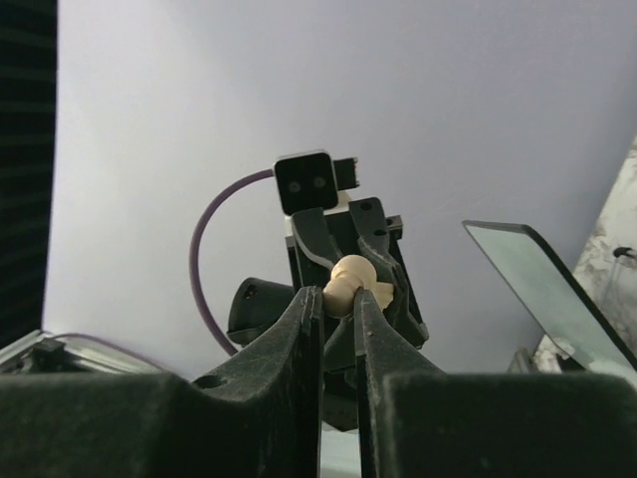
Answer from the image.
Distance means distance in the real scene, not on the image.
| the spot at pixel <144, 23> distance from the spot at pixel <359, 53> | 34.6 centimeters. |
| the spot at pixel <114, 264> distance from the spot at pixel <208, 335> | 22.2 centimeters. |
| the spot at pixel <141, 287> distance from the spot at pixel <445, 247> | 57.3 centimeters. |
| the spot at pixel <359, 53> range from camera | 64.4 centimeters. |
